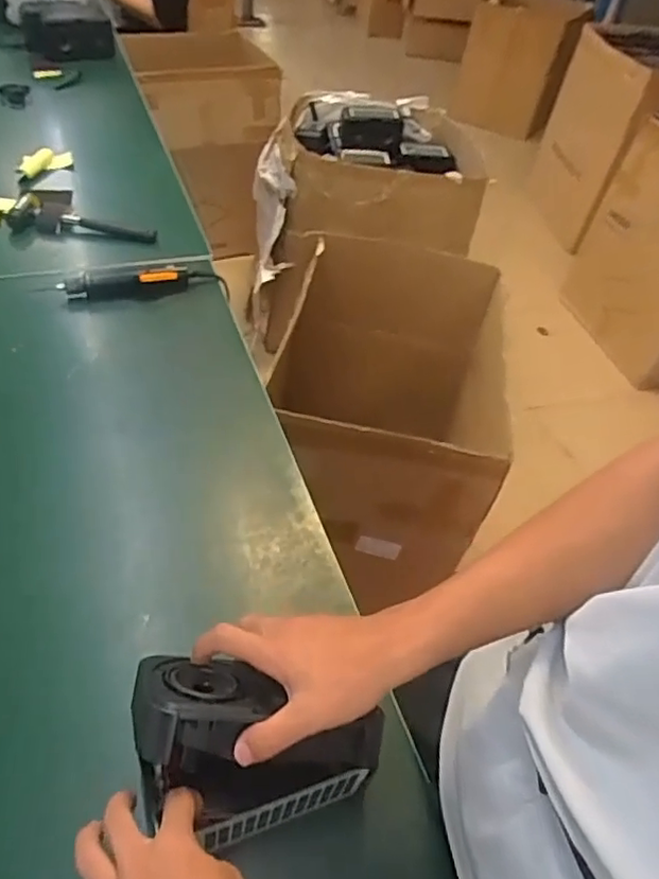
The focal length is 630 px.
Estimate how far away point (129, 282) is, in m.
0.997
